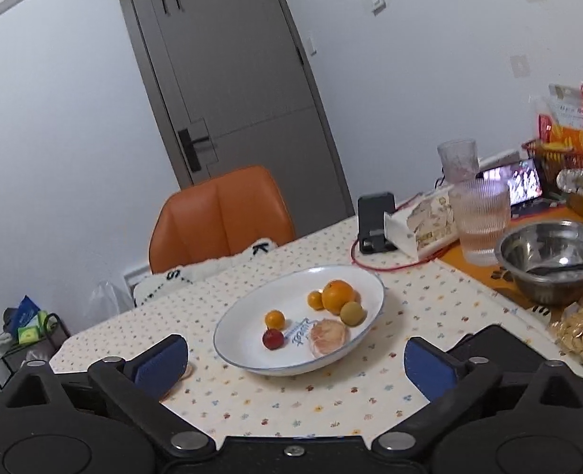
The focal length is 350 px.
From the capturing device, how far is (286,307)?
46.4 cm

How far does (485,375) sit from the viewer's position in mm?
75

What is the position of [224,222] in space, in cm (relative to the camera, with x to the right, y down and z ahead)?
(-19.7, -4.4, 103.1)

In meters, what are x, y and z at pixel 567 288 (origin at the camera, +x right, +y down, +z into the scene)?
(0.266, 0.046, 0.262)

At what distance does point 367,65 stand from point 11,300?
228.9cm

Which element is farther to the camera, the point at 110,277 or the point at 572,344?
the point at 110,277

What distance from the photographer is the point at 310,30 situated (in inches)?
63.26

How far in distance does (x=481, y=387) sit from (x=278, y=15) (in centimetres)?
208.7

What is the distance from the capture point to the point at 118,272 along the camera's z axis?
5.875 feet

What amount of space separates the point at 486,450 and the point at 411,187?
1428mm

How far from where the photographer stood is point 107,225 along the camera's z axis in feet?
5.67

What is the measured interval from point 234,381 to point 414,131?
112.6 cm

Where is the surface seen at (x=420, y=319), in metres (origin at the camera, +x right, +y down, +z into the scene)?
(0.141, 0.089, 0.360)

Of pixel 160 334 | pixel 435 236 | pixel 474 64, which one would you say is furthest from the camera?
pixel 474 64

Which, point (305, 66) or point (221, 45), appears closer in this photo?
point (221, 45)

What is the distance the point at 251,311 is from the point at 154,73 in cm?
164.1

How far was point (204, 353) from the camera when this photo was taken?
0.44 m

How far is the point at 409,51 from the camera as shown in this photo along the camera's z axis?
1.02 metres

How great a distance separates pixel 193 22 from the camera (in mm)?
1601

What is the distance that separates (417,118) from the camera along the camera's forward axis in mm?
1153

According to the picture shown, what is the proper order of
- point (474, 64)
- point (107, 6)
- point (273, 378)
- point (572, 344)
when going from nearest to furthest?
point (572, 344), point (273, 378), point (474, 64), point (107, 6)

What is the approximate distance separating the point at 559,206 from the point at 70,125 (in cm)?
203.7

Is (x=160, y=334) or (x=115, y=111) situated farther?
(x=115, y=111)
